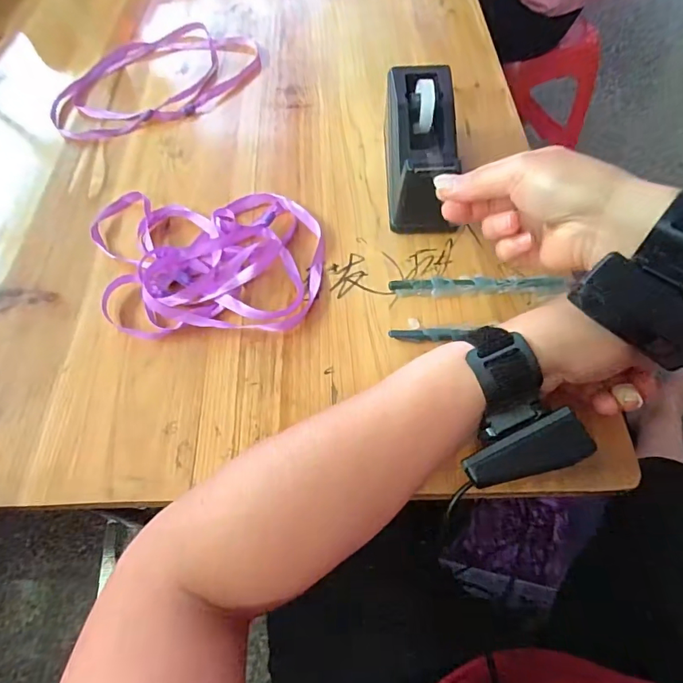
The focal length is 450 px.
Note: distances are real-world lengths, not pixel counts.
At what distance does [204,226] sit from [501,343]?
283mm

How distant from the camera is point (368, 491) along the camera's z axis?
0.246 meters

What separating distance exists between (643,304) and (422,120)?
23.9cm

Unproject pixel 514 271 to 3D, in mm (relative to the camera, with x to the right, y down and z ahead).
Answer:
(146, -59, 380)

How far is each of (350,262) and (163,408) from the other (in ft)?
0.630

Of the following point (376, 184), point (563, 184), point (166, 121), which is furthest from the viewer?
point (166, 121)

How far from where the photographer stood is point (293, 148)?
0.472 meters

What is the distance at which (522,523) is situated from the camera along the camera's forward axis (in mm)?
799

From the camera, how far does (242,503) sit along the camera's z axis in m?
0.231

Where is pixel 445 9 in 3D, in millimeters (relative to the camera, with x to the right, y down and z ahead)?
(141, -449, 608)

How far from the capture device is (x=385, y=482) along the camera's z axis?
0.250 m

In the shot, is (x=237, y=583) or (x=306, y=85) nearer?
(x=237, y=583)

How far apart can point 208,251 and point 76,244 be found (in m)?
0.130

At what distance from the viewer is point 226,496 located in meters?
0.235

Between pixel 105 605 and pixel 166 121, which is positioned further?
pixel 166 121

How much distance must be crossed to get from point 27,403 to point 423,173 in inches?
13.83

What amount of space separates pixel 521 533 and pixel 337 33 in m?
0.833

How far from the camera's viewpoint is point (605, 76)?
170.6cm

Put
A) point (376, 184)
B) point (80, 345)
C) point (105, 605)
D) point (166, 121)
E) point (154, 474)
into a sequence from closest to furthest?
point (105, 605)
point (154, 474)
point (80, 345)
point (376, 184)
point (166, 121)

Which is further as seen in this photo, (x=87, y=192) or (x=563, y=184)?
(x=87, y=192)

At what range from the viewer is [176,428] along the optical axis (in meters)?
0.322

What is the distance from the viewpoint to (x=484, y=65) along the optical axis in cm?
53.6

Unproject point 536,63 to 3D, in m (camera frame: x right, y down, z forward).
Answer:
(0.489, -0.696, 1.130)
